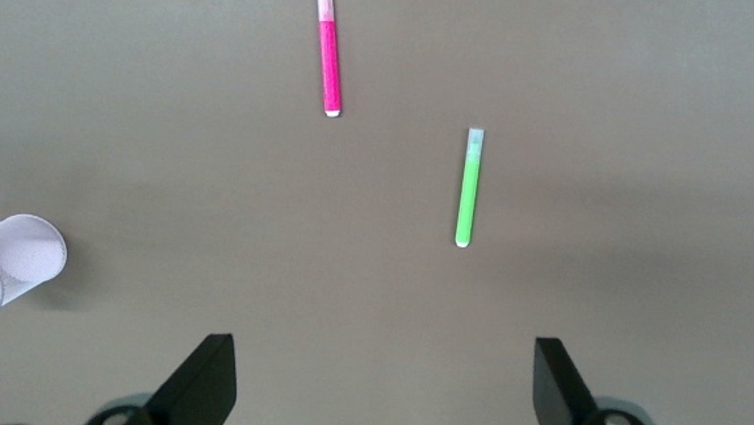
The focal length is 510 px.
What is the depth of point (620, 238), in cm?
57.5
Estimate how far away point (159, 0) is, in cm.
52.2
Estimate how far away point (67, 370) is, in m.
0.610
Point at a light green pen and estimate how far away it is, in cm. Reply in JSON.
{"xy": [477, 133], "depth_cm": 54.6}
